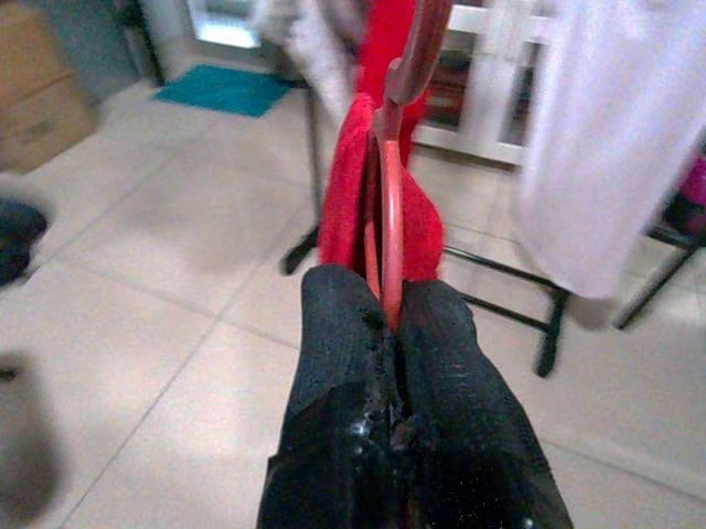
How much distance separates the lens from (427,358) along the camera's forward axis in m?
0.067

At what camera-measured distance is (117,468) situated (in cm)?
85.4

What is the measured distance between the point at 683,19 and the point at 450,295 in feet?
2.332

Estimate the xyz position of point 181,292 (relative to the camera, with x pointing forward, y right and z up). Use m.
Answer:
(1.115, -0.420, -0.073)

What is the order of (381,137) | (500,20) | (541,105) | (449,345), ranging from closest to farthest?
(449,345), (381,137), (541,105), (500,20)

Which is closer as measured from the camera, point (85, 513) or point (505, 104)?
point (85, 513)

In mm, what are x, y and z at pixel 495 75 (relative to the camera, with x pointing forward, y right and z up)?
(1156, 392, 498)

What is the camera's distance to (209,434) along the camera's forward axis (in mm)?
885

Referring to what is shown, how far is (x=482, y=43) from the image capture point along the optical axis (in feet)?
3.663

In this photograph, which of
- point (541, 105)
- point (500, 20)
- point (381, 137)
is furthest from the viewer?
point (500, 20)

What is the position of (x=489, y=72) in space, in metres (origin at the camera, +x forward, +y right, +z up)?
(1.156, 0.374, 0.507)

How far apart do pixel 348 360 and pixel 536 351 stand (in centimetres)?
102.3

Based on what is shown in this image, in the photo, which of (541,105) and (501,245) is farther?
(501,245)

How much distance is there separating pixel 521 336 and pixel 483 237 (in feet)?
1.057

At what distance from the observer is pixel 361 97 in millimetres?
145

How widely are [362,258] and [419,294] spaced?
55mm

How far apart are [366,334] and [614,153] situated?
785 millimetres

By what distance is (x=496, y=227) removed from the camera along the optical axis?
48.98 inches

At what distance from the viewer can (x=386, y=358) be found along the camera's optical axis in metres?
0.068

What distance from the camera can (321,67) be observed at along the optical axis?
2.370ft

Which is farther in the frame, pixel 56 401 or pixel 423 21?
pixel 56 401

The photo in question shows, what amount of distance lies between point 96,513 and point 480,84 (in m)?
1.303

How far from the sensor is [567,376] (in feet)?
3.072
